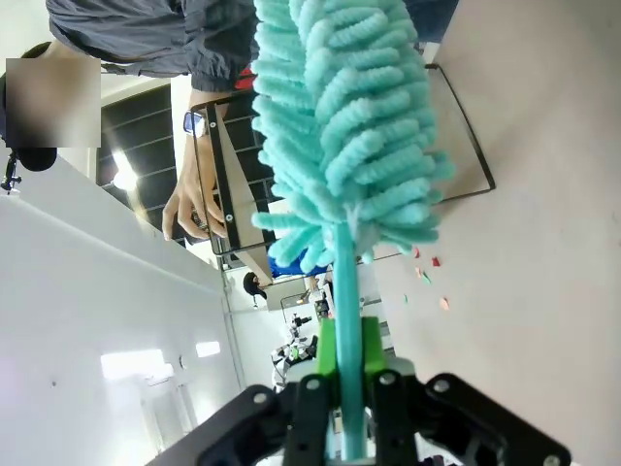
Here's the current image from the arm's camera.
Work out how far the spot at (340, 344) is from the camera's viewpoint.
From the viewpoint of this photo, the spot at (340, 344) is 4.8 in away.
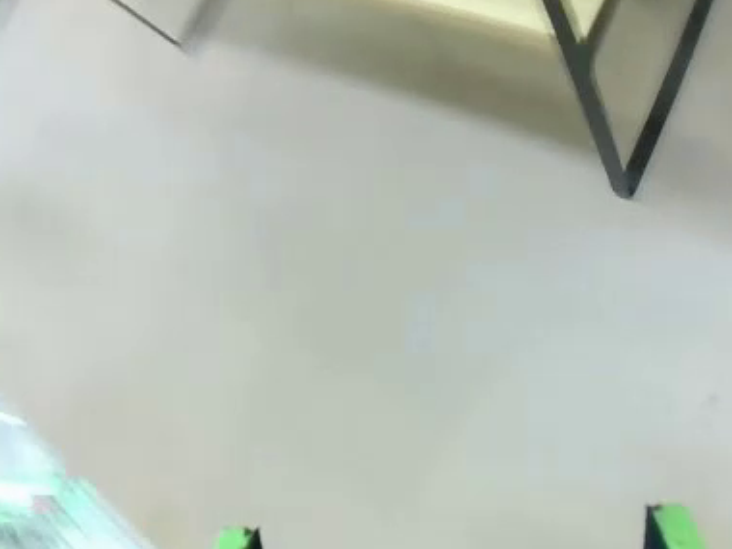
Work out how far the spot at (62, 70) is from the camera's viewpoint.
From the viewpoint of this photo, the spot at (62, 70) is 25.9 in away.
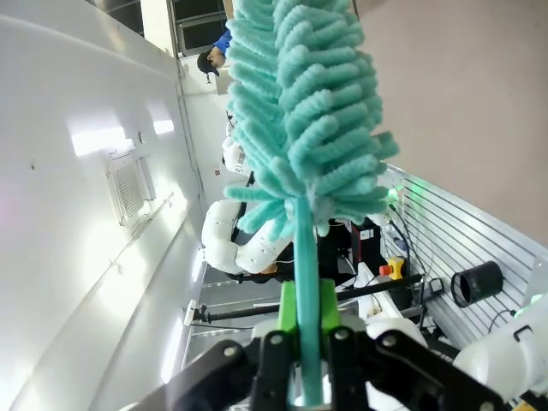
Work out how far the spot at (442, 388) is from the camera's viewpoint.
From the viewpoint of this photo, the spot at (442, 388) is 2.8 in away.
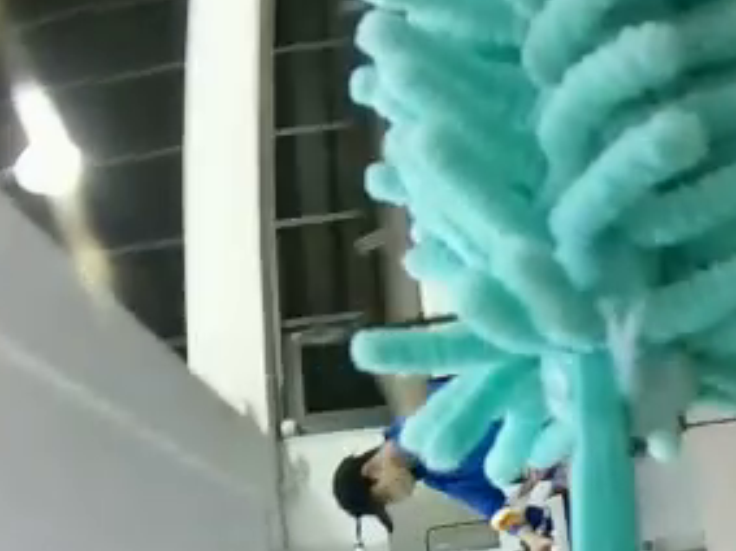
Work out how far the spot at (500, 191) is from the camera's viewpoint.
From the viewpoint of this photo, the spot at (500, 191) is 5.2 in away.
